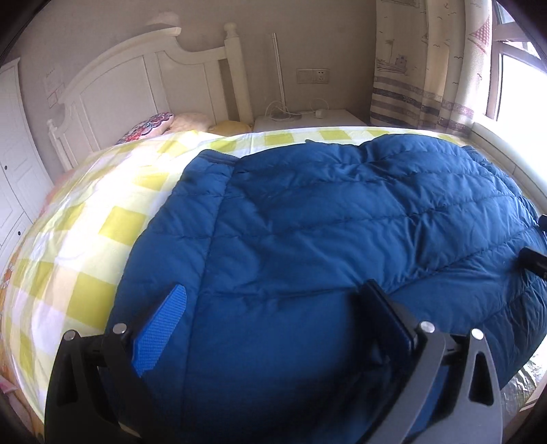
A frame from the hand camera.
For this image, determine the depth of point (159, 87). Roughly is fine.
82 cm
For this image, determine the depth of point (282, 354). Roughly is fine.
9 cm
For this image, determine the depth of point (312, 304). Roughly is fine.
11 cm
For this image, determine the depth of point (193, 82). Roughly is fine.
84 cm
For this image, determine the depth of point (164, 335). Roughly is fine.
8 cm
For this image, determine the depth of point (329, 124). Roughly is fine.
83 cm
